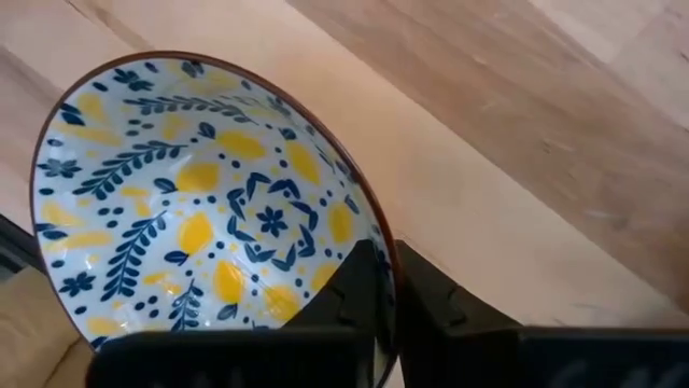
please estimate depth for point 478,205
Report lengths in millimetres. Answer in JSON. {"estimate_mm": 130}
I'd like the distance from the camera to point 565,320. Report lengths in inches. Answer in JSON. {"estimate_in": 5.5}
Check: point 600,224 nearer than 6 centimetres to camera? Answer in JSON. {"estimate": false}
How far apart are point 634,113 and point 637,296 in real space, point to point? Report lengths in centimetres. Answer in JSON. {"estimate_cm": 7.0}
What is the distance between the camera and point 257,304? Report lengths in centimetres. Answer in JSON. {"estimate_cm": 14.3}
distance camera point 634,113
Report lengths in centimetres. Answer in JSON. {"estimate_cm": 10.9}
